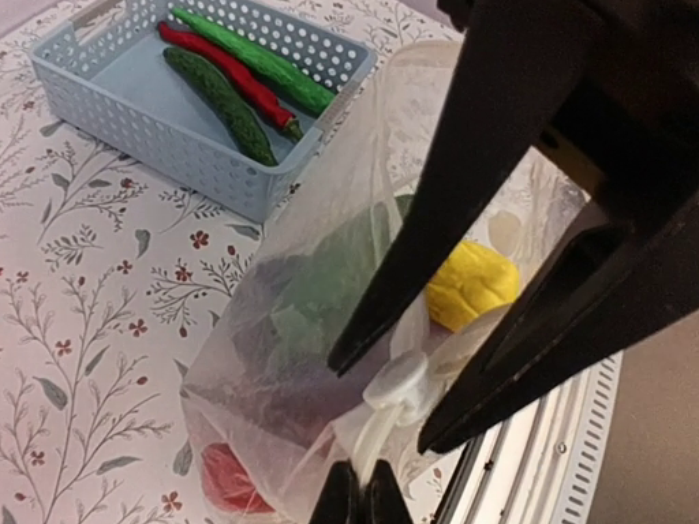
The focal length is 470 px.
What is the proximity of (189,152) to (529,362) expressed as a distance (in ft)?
1.091

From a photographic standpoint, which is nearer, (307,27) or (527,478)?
(527,478)

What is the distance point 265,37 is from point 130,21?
16.3cm

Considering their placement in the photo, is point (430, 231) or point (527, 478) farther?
point (527, 478)

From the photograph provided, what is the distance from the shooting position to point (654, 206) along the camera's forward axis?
0.071 m

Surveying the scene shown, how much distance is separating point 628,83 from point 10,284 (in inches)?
16.33

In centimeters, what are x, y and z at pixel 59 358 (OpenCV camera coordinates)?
(-21.9, 7.5, 30.1)

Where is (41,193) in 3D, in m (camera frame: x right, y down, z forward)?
(-0.283, -0.060, 0.361)

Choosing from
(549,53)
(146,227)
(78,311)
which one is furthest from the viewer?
(146,227)

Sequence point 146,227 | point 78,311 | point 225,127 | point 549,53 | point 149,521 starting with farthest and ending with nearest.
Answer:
1. point 225,127
2. point 146,227
3. point 78,311
4. point 149,521
5. point 549,53

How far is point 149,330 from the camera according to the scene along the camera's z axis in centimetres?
33.3

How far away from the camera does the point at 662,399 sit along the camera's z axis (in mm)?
414

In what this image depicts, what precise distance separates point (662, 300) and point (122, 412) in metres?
0.333

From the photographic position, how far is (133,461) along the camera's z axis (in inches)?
11.12

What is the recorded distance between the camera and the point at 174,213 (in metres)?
0.388

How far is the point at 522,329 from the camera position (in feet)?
0.292

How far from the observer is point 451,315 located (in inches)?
8.80

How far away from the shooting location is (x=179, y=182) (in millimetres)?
396

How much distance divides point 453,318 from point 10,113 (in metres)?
0.485

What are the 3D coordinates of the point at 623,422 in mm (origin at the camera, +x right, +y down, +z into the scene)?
(269, 162, 389)

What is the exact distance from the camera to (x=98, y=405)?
0.966 ft

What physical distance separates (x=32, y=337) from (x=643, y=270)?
382 mm

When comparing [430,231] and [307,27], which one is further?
[307,27]
